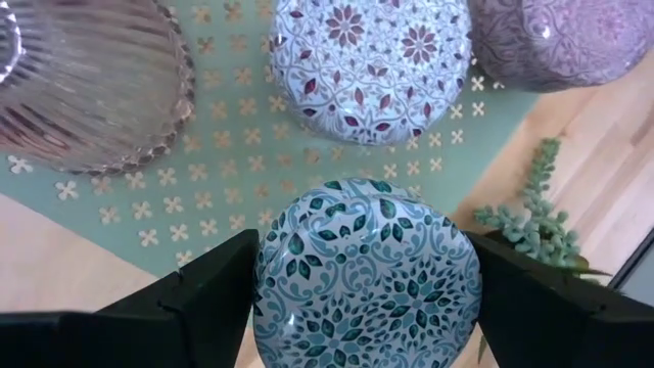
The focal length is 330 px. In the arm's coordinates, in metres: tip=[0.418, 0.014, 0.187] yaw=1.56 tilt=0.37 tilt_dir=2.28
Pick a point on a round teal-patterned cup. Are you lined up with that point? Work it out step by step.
Round teal-patterned cup: at (369, 276)
Where the gripper would land: (360, 245)
Offset right in the picture ≈ -0.009 m (measured in the arm's xy plane; from this camera angle, the point appears right of the landing spot)
Offset up in the picture ≈ 0.001 m
Picture right, in the arm's axes = (cos(yaw), sin(yaw)) = (cos(1.56), sin(1.56)) = (0.011, 1.000)
Picture up, in the arm's axes = (-sin(yaw), cos(yaw)) = (-1.000, 0.011)
Move = offset right × picture right + offset up × picture up = -0.009 × (0.011, 1.000) + 0.001 × (-1.000, 0.011) = (-0.001, -0.009) m
Goal = tip + move = (0.418, 0.014) + (-0.001, -0.009) = (0.417, 0.005) m
Distance to move = √((-0.001)² + (-0.009)²) = 0.009 m
Lined up (within 0.02 m)? 0.009 < 0.02, so yes
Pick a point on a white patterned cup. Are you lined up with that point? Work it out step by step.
White patterned cup: at (370, 61)
Where the gripper would land: (360, 245)
Offset right in the picture ≈ -0.001 m
Offset up in the picture ≈ 0.056 m
Picture right, in the arm's axes = (cos(yaw), sin(yaw)) = (cos(1.56), sin(1.56)) = (0.011, 1.000)
Picture up, in the arm's axes = (-sin(yaw), cos(yaw)) = (-1.000, 0.011)
Move = offset right × picture right + offset up × picture up = -0.001 × (0.011, 1.000) + 0.056 × (-1.000, 0.011) = (-0.056, 0.000) m
Goal = tip + move = (0.418, 0.014) + (-0.056, 0.000) = (0.362, 0.014) m
Distance to move = √((-0.056)² + 0.000²) = 0.056 m
Lined up (within 0.02 m)? 0.056 ≥ 0.02, so no
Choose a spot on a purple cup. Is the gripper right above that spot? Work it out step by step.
Purple cup: at (558, 41)
Where the gripper would land: (360, 245)
Offset right in the picture ≈ 0.059 m
Offset up in the picture ≈ 0.065 m
Picture right, in the arm's axes = (cos(yaw), sin(yaw)) = (cos(1.56), sin(1.56)) = (0.011, 1.000)
Picture up, in the arm's axes = (-sin(yaw), cos(yaw)) = (-1.000, 0.011)
Move = offset right × picture right + offset up × picture up = 0.059 × (0.011, 1.000) + 0.065 × (-1.000, 0.011) = (-0.064, 0.060) m
Goal = tip + move = (0.418, 0.014) + (-0.064, 0.060) = (0.354, 0.074) m
Distance to move = √((-0.064)² + 0.060²) = 0.088 m
Lined up (within 0.02 m)? 0.088 ≥ 0.02, so no
